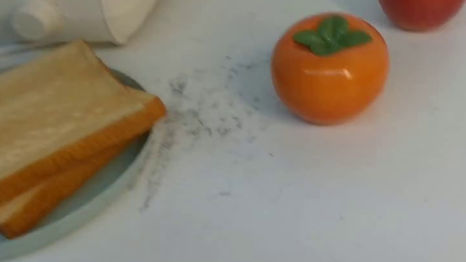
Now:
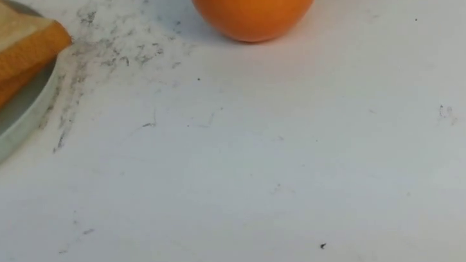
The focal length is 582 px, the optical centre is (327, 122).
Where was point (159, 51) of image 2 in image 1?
[238, 125]
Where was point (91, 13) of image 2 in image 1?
[182, 83]
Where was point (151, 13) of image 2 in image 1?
[234, 89]
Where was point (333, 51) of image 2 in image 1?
[395, 140]
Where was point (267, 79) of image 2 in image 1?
[333, 162]
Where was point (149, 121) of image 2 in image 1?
[225, 191]
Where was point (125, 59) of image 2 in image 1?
[208, 130]
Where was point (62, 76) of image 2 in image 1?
[153, 141]
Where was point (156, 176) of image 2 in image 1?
[228, 245]
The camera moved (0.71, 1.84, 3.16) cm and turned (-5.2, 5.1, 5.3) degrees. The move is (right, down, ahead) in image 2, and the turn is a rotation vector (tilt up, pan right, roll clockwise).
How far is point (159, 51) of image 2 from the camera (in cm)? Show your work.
In image 1: (238, 125)
Lens distortion: small
With the camera's turn undone = (238, 125) rotated by (5.2, -5.1, -5.3) degrees = (182, 83)
Disparity in y = 83 − 51 = 32 px
Pixels from centre = 83 − 122 = -39 px
Depth = (focal length × move down − pixels from centre × move ahead) / disparity = (582 × 1.84 − (-39) × 3.16) / 32 = (1070.88 − (-123.24)) / 32 = 1194.12 / 32 = 37.3 cm
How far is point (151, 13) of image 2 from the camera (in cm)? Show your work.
In image 1: (234, 89)
Lens distortion: small
With the camera's turn undone = (234, 89) rotated by (5.2, -5.1, -5.3) degrees = (174, 46)
Disparity in y = 46 − 13 = 33 px
Pixels from centre = 46 − 122 = -76 px
Depth = (focal length × move down − pixels from centre × move ahead) / disparity = (582 × 1.84 − (-76) × 3.16) / 33 = (1070.88 − (-240.16)) / 33 = 1311.04 / 33 = 39.7 cm
